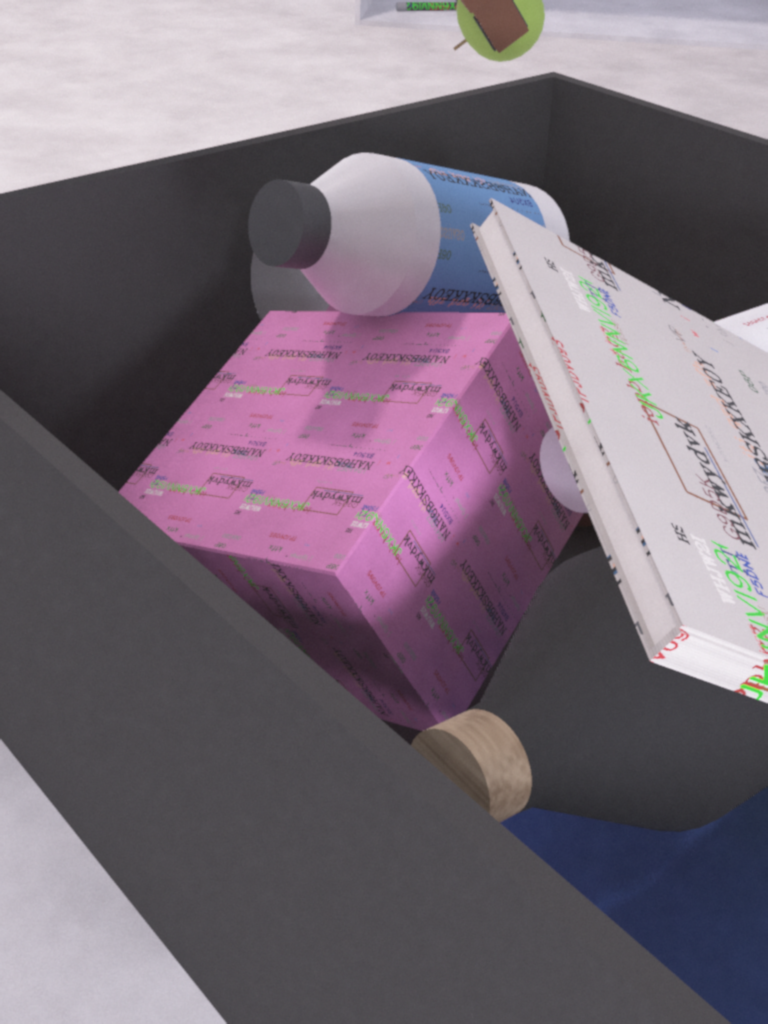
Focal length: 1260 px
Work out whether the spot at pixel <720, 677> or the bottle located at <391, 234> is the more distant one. Measured from the camera, the farther of the spot at pixel <720, 677> and the bottle located at <391, 234> is the bottle located at <391, 234>.
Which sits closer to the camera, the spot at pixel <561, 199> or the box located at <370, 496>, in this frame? Looking at the spot at pixel <561, 199> and the box located at <370, 496>, what sits nearer the lens is the box located at <370, 496>.
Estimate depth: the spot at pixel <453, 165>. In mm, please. Relative to the camera, the spot at pixel <453, 165> sits at a depth of 657 millimeters.
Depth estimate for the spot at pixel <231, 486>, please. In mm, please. As far as I can tell, the spot at pixel <231, 486> is 449 millimeters from the camera.
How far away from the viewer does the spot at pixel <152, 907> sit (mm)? In camera coordinates, the spot at pixel <152, 907> has a depth of 413 millimeters.
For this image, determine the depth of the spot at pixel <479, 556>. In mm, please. The spot at pixel <479, 556> is at a depth of 444 millimeters.
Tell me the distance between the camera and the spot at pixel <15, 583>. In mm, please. The depth of the spot at pixel <15, 583> is 407 millimeters.
